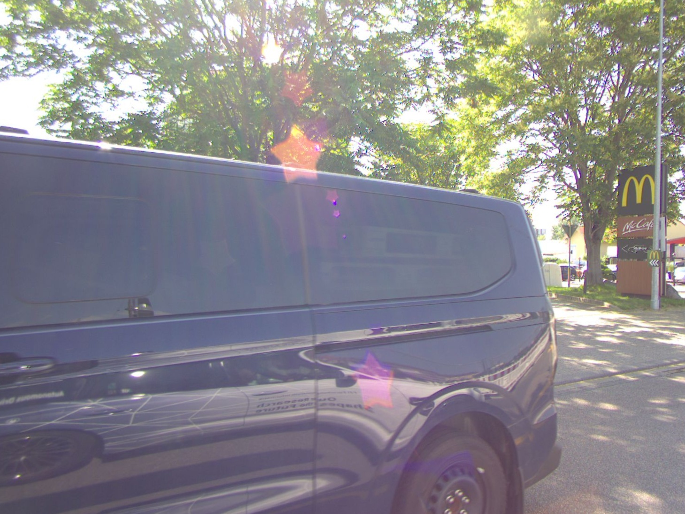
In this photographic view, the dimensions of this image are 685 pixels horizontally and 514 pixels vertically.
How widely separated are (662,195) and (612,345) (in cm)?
1078

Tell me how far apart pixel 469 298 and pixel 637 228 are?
16123 mm

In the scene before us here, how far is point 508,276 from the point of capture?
3003mm

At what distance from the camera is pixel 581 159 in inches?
680

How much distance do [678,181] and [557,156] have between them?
14.8ft

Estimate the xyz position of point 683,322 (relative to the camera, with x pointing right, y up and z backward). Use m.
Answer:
(8.01, -1.48, -10.65)

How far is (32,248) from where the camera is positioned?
187 centimetres

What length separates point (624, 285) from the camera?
51.9ft

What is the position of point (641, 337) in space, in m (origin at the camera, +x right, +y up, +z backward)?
(5.96, -1.53, -9.07)

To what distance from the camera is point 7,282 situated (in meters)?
1.61

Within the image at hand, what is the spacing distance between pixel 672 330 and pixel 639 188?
7.39m

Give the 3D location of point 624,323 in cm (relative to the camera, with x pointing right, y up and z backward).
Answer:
(652, -147, -1051)

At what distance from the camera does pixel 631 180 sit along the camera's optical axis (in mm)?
15556

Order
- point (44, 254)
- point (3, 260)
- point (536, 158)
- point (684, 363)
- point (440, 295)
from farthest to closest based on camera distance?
point (536, 158), point (684, 363), point (440, 295), point (3, 260), point (44, 254)

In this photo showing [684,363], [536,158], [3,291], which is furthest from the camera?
[536,158]

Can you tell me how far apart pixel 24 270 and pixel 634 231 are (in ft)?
58.1

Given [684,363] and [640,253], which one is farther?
[640,253]

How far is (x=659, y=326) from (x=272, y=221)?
11116 mm

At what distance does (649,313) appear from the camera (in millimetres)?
12061

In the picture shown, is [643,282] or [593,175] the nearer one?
[643,282]

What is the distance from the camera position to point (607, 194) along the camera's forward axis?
18147 millimetres

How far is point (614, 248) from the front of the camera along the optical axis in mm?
16109

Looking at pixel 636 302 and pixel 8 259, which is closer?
pixel 8 259
